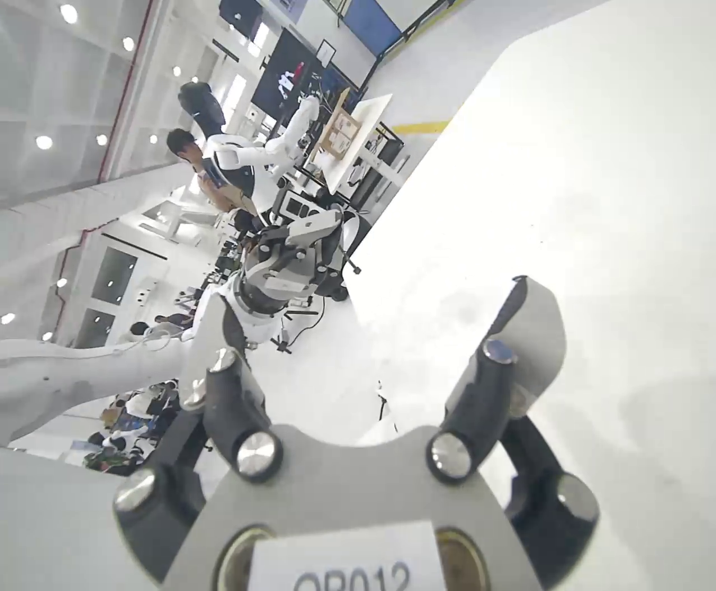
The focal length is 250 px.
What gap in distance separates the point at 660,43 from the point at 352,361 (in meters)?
1.60

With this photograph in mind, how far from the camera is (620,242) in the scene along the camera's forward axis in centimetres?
19.7

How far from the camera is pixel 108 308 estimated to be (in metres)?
4.22

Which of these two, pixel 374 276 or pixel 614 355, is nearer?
pixel 614 355

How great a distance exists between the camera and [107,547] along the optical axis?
0.28 metres

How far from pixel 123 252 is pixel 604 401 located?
18.387 ft

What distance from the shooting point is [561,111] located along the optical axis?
277mm

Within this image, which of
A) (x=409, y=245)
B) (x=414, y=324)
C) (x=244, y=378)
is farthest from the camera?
(x=409, y=245)

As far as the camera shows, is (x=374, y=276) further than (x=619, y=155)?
Yes

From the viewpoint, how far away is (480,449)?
61mm

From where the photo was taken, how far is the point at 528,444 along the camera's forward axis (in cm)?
7.6

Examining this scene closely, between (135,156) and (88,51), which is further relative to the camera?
(135,156)

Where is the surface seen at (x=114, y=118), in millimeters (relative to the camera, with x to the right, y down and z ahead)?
(-3663, -2692, 3809)

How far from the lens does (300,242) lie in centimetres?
22.6

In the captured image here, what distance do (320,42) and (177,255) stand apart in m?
4.16

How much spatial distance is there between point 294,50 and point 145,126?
2780 millimetres

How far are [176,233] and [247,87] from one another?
2.77 metres

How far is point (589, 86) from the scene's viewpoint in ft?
0.84

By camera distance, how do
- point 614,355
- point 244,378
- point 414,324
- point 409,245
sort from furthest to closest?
point 409,245
point 414,324
point 614,355
point 244,378

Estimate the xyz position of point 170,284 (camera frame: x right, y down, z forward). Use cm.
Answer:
(-319.5, -21.0, 448.5)

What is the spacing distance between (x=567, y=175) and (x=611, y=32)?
0.19m

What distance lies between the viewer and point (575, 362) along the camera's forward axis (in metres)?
0.20

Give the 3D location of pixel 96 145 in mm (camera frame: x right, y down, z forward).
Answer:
(-3854, -2253, 3782)
